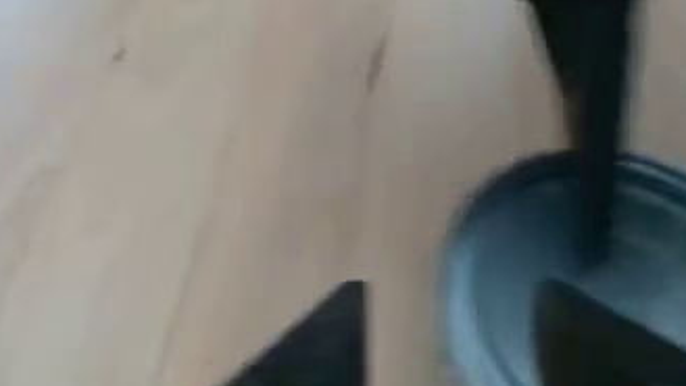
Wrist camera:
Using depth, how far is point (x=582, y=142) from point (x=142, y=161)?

132 mm

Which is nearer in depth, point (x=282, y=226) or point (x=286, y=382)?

point (x=286, y=382)

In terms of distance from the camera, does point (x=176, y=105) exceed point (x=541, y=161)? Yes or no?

yes

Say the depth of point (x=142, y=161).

213 mm

